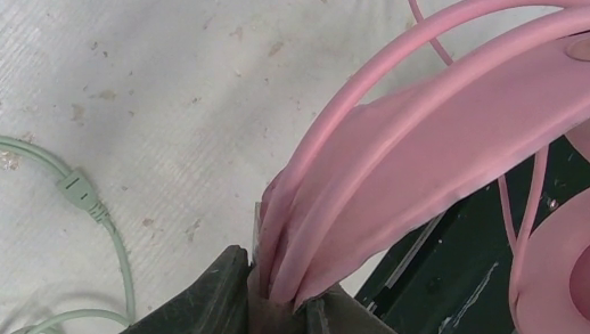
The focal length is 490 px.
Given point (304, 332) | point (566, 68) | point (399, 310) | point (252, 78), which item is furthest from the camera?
point (399, 310)

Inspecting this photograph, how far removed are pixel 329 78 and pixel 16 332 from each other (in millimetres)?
227

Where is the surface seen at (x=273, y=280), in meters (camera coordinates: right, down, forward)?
(-0.005, 0.025, 0.108)

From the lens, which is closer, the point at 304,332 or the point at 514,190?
the point at 304,332

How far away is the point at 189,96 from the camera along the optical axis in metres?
0.272

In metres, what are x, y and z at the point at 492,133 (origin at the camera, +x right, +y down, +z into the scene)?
(0.039, -0.006, 0.097)

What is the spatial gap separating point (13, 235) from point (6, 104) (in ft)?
0.213

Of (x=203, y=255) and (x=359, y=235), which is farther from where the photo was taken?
(x=203, y=255)

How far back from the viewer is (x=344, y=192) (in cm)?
10.2

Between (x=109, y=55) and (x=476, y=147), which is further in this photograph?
(x=109, y=55)

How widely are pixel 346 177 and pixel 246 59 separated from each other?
0.195 metres

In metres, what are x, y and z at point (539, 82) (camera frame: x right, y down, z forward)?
(0.050, -0.017, 0.102)

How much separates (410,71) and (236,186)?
145mm

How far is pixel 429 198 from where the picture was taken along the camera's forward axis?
0.098 m

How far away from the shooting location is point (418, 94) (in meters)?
0.105

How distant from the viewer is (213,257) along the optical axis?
29.4cm

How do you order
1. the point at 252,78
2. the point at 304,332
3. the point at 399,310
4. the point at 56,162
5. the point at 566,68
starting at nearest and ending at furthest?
the point at 304,332 → the point at 566,68 → the point at 56,162 → the point at 252,78 → the point at 399,310

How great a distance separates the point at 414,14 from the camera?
32.7 centimetres

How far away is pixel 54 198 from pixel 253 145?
4.40 inches

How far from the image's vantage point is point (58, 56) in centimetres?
24.2

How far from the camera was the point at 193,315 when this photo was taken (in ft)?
0.295

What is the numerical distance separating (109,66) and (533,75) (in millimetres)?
209

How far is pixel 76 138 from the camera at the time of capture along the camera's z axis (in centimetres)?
25.1
